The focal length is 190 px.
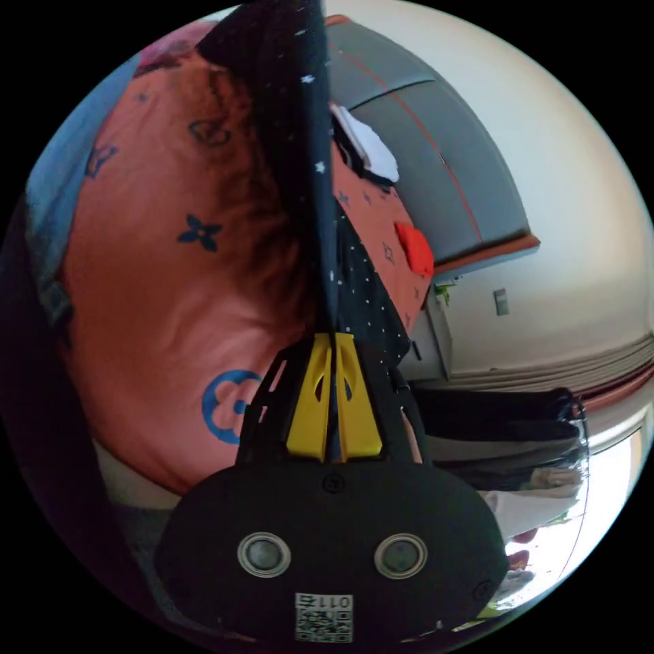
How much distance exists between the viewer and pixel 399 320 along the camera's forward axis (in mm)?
422

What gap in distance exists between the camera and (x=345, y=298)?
32.0 centimetres

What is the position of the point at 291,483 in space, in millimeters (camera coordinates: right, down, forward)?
(-10, 42, 44)

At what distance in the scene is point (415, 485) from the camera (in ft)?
0.136

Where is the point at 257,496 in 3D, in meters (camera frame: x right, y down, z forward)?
(-0.020, 0.045, 0.039)

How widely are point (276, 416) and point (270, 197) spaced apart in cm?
29.9

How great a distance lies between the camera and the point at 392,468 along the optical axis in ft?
0.154

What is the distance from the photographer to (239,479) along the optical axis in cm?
4.3

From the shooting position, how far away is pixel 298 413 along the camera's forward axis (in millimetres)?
70

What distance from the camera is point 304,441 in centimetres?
6.1

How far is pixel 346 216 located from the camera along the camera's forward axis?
356mm

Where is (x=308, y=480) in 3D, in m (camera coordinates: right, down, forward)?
(-0.006, 0.041, 0.045)

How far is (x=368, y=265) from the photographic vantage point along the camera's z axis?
1.253ft
